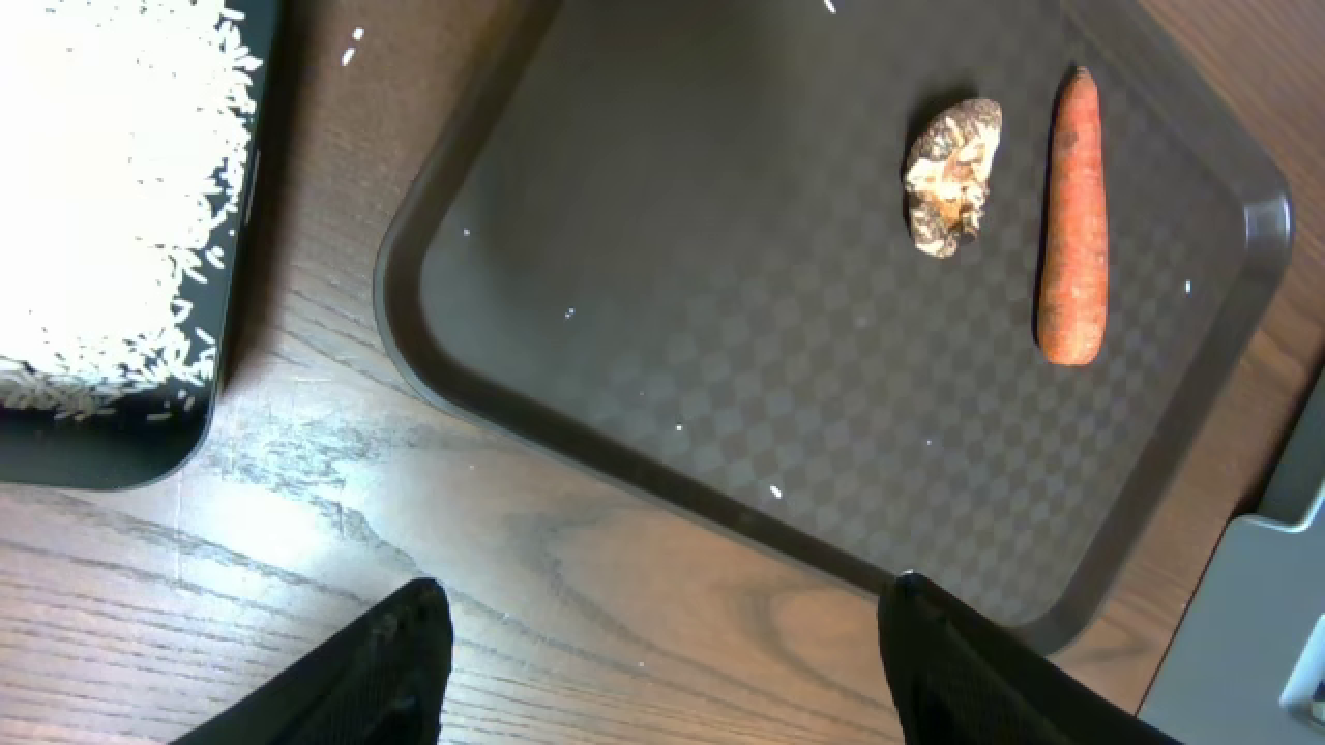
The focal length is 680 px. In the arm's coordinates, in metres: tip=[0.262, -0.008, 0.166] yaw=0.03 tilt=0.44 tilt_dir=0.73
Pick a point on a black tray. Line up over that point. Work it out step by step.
Black tray: at (665, 299)
Going straight down, the gripper lands at: (508, 385)
Offset right in the picture ≈ 0.063 m
Offset up in the picture ≈ 0.033 m
Picture right, in the arm's axes = (cos(yaw), sin(yaw)) = (cos(0.03), sin(0.03)) = (1.000, 0.030)
Picture up, in the arm's axes = (-sin(yaw), cos(yaw)) = (-0.030, 1.000)
Move = offset right × picture right + offset up × picture up = 0.063 × (1.000, 0.030) + 0.033 × (-0.030, 1.000) = (0.062, 0.035) m
Target = tip + move = (0.262, -0.008) + (0.062, 0.035) = (0.324, 0.027) m
Length of the move = √(0.062² + 0.035²) = 0.071 m
Already lined up (within 0.02 m)? 0.071 ≥ 0.02, so no
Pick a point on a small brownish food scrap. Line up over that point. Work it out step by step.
Small brownish food scrap: at (949, 162)
Going straight down, the gripper lands at: (508, 385)
Offset right in the picture ≈ 0.180 m
Offset up in the picture ≈ 0.090 m
Picture right, in the arm's axes = (cos(yaw), sin(yaw)) = (cos(0.03), sin(0.03)) = (1.000, 0.030)
Picture up, in the arm's axes = (-sin(yaw), cos(yaw)) = (-0.030, 1.000)
Move = offset right × picture right + offset up × picture up = 0.180 × (1.000, 0.030) + 0.090 × (-0.030, 1.000) = (0.177, 0.095) m
Target = tip + move = (0.262, -0.008) + (0.177, 0.095) = (0.439, 0.087) m
Length of the move = √(0.177² + 0.095²) = 0.201 m
Already lined up (within 0.02 m)? 0.201 ≥ 0.02, so no
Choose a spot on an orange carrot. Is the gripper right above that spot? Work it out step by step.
Orange carrot: at (1073, 282)
Going straight down, the gripper lands at: (508, 385)
Offset right in the picture ≈ 0.258 m
Offset up in the picture ≈ 0.039 m
Picture right, in the arm's axes = (cos(yaw), sin(yaw)) = (cos(0.03), sin(0.03)) = (1.000, 0.030)
Picture up, in the arm's axes = (-sin(yaw), cos(yaw)) = (-0.030, 1.000)
Move = offset right × picture right + offset up × picture up = 0.258 × (1.000, 0.030) + 0.039 × (-0.030, 1.000) = (0.257, 0.047) m
Target = tip + move = (0.262, -0.008) + (0.257, 0.047) = (0.519, 0.039) m
Length of the move = √(0.257² + 0.047²) = 0.261 m
Lined up (within 0.02 m)? 0.261 ≥ 0.02, so no
